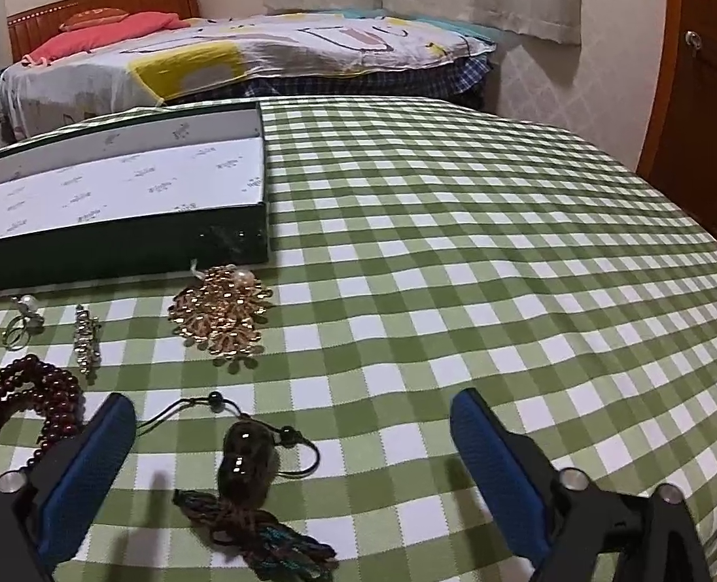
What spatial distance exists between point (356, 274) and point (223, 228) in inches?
2.72

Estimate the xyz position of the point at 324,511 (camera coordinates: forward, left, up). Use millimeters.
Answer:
(110, 8, -68)

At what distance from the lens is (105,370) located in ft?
0.47

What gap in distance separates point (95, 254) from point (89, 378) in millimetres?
72

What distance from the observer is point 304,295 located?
18.7 centimetres

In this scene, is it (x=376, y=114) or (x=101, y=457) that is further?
(x=376, y=114)

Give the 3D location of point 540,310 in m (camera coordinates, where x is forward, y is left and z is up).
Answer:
(0.189, -0.093, -0.010)

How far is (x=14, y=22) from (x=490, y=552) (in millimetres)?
2787

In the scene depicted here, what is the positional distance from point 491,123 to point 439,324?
0.37 metres

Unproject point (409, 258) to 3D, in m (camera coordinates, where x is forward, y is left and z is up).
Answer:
(0.214, -0.027, 0.017)

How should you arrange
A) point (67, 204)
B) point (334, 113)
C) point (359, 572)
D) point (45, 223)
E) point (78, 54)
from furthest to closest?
point (78, 54) → point (334, 113) → point (67, 204) → point (45, 223) → point (359, 572)

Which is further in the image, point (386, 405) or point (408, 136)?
point (408, 136)

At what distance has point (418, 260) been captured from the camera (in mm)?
213

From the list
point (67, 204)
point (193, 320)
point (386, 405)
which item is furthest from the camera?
point (67, 204)

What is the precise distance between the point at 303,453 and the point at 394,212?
0.17 meters

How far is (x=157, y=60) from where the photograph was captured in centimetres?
51.5

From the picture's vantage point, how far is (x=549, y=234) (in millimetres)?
249

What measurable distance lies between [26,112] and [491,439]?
1.78m

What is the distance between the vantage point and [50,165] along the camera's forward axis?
0.30m

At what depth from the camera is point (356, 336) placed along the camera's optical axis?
169mm

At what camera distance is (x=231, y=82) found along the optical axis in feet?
2.05

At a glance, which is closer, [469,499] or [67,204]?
[469,499]

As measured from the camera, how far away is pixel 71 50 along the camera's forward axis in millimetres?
1349
